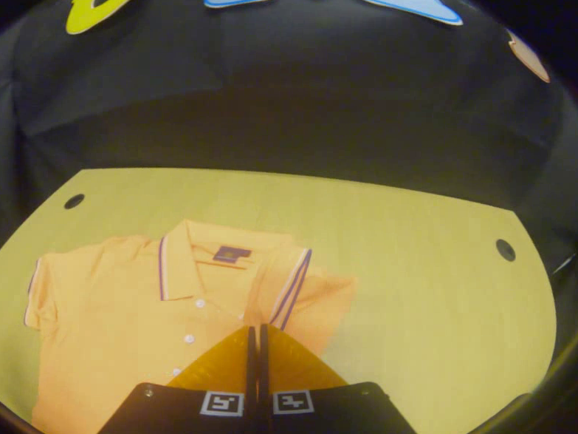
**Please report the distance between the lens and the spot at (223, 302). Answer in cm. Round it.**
~22 cm

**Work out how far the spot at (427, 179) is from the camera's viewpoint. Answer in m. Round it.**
~0.43 m

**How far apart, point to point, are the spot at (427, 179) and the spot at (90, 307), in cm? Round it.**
~62 cm

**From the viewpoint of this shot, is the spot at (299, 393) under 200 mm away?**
yes

